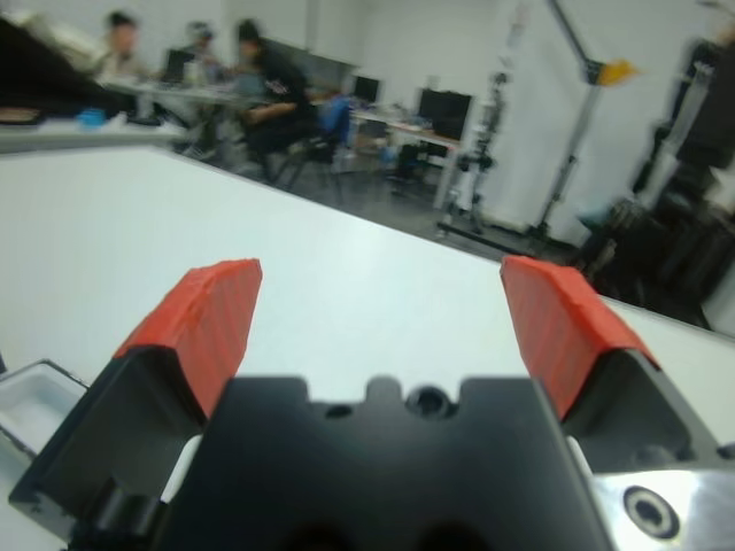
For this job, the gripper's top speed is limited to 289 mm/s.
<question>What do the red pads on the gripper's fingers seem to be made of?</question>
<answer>Soft rubber or plastic</answer>
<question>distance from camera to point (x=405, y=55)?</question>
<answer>about 10.5 ft</answer>
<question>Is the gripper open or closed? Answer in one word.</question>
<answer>Open</answer>
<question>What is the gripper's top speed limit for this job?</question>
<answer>289 mm/s</answer>
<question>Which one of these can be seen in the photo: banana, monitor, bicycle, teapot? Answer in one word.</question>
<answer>Monitor</answer>
